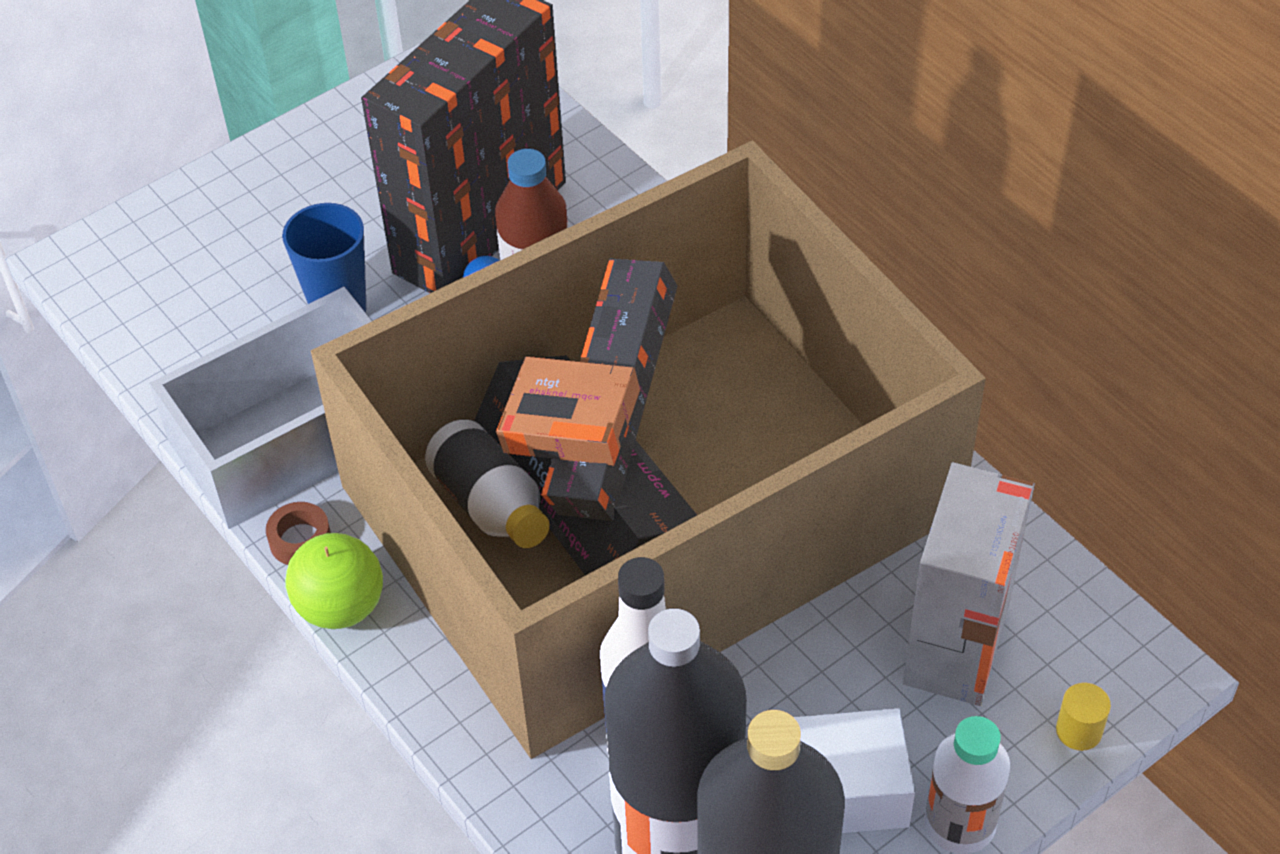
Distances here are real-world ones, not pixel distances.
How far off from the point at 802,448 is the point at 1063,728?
0.324 metres

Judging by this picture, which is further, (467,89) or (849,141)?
(849,141)

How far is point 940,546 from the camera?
1427mm

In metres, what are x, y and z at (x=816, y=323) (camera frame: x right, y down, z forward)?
(0.144, -0.085, 1.686)

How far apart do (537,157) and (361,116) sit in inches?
13.85

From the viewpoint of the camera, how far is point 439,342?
1.597 meters

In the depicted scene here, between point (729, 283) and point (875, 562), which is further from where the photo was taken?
point (729, 283)

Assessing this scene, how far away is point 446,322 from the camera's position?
1585 millimetres

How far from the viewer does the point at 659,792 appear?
128.0 centimetres

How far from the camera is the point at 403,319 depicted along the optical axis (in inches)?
61.32

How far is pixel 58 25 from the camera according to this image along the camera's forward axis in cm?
222.5

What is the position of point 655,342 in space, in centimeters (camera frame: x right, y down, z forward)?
(1.2, -6.5, 158.4)

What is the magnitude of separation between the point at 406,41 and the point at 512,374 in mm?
1761

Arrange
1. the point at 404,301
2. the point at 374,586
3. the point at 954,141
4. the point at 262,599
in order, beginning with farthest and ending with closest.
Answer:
the point at 262,599
the point at 954,141
the point at 404,301
the point at 374,586

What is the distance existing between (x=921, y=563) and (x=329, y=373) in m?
0.456

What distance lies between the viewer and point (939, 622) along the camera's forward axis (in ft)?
4.810

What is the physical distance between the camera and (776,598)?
155.9 centimetres
